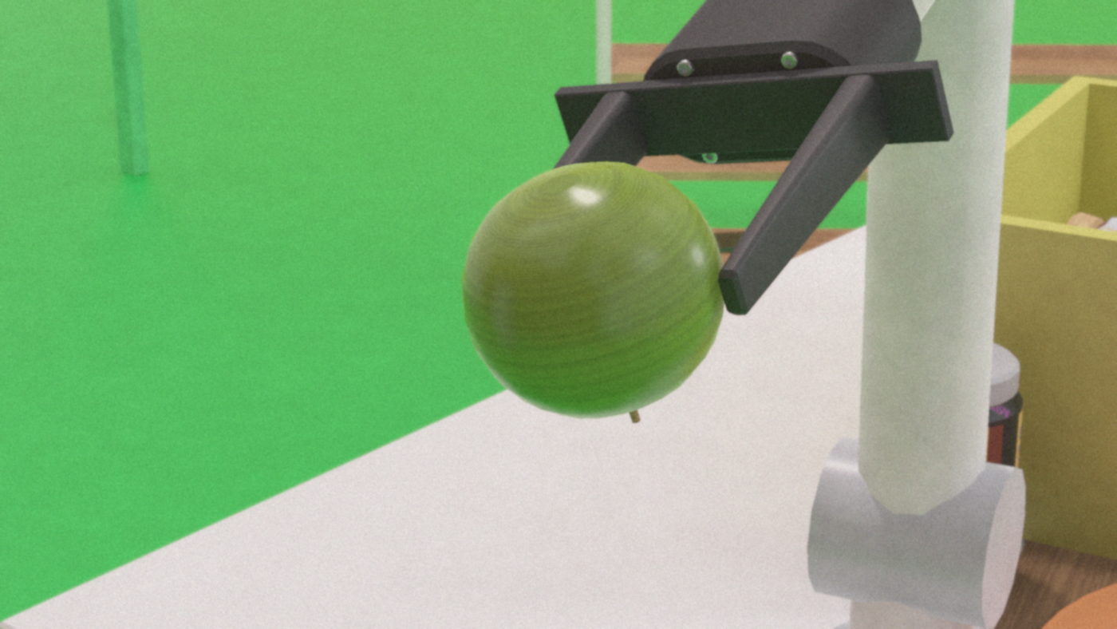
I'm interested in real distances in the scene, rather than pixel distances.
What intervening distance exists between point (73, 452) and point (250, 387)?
295 millimetres

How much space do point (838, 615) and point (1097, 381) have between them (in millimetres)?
176

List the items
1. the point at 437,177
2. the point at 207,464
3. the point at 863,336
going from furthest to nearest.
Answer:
the point at 437,177, the point at 207,464, the point at 863,336

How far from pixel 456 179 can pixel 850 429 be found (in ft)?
8.843

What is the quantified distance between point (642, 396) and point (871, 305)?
340 mm

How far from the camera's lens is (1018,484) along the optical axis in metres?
0.909

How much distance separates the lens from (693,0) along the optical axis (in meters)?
5.281

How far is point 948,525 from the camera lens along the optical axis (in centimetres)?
87.8

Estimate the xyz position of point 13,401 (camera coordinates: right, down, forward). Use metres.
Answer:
(-0.752, 0.119, 2.971)

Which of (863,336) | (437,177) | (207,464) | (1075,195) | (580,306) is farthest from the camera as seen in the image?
(437,177)

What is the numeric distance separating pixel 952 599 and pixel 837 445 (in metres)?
0.082

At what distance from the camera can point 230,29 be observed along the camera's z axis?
5.011 meters

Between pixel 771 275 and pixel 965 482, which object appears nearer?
pixel 771 275

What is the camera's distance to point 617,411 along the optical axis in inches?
21.58

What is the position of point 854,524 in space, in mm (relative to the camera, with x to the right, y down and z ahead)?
(123, 87, 893)

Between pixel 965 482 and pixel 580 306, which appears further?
pixel 965 482

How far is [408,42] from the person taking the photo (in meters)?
4.889

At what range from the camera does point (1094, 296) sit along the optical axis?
1063 millimetres

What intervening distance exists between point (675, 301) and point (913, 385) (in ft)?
1.152

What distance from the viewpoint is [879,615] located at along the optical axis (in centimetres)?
90.9

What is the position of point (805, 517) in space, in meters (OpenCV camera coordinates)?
(0.132, 0.109, 1.154)

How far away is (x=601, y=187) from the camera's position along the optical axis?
0.539 m
